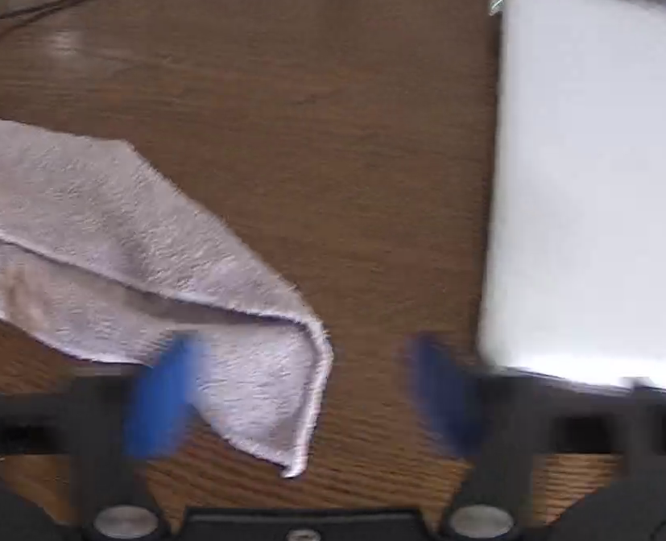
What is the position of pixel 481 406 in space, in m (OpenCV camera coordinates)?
(0.023, 0.021, 0.090)

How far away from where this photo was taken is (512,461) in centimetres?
7.0

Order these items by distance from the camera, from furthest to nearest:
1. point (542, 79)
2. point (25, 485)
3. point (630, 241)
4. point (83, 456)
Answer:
point (542, 79) → point (630, 241) → point (25, 485) → point (83, 456)

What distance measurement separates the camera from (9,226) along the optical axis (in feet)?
0.781

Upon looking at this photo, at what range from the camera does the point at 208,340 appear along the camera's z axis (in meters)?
0.223

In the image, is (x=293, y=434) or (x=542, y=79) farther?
(x=542, y=79)

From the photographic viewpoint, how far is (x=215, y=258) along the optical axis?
0.759 feet

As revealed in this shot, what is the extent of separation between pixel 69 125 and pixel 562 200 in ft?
0.805

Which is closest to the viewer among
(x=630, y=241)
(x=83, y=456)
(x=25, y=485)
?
(x=83, y=456)

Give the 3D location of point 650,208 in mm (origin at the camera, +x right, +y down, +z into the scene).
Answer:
(133, -23, 226)

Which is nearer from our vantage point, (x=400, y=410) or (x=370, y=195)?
(x=400, y=410)

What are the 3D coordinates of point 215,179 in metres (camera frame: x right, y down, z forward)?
(-0.054, -0.041, 0.268)

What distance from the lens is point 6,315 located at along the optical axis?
23.6 cm

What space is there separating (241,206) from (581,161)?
0.149 m

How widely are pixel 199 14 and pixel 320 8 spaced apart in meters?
0.073

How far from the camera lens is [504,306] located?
0.702 feet

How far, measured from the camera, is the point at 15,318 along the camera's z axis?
0.235 meters

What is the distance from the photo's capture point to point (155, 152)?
277mm

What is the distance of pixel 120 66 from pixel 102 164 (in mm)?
95

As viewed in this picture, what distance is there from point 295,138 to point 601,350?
0.166 meters

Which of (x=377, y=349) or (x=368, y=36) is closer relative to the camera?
(x=377, y=349)

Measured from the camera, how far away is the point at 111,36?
32.3cm

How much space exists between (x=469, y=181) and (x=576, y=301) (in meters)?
0.078
